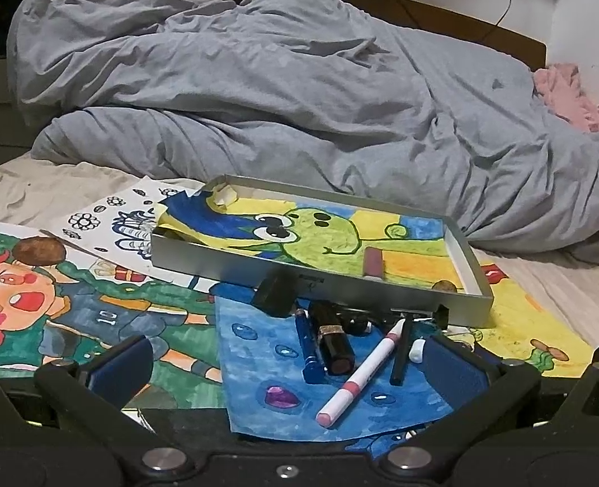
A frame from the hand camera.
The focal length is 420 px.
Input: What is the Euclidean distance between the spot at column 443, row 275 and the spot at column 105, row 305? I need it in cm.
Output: 37.9 centimeters
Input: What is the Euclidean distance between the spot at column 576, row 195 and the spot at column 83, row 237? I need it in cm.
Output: 71.1 centimeters
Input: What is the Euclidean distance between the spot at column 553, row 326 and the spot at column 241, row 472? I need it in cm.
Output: 45.7 centimeters
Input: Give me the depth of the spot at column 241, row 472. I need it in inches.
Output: 2.3 inches
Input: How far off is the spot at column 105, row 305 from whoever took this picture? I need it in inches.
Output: 13.2 inches
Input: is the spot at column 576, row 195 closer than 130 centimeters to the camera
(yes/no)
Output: yes
